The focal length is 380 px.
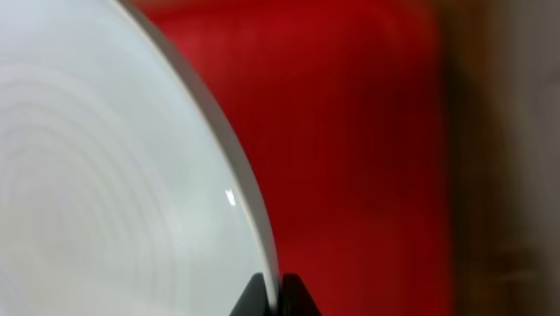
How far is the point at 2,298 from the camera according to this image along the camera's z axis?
6.57 inches

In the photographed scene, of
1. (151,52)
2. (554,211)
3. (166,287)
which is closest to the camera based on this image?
(151,52)

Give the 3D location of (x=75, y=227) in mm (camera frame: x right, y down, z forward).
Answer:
(-81, 28, 146)

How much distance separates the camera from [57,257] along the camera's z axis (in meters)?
0.153

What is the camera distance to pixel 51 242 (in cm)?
15.2

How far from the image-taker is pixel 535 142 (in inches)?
6.81

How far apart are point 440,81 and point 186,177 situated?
0.434ft

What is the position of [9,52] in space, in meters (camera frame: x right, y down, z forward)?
(-0.099, -0.039, 0.133)

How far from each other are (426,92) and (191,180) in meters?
0.125

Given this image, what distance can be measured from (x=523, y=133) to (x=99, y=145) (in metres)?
0.183

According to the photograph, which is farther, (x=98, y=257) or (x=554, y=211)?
(x=554, y=211)

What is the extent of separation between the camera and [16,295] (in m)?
0.164

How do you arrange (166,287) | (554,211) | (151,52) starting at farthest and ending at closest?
(554,211)
(166,287)
(151,52)

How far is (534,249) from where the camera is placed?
175mm

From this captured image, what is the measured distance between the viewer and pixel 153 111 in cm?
12.3

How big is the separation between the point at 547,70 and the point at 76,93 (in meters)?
0.200

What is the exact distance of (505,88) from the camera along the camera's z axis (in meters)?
0.176

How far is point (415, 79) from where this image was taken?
186 millimetres

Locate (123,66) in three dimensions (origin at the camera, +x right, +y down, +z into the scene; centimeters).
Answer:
(-5.1, -3.0, 12.1)

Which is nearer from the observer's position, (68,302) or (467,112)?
(68,302)

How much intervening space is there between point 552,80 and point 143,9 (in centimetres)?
22.3

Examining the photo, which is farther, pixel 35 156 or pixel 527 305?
pixel 527 305
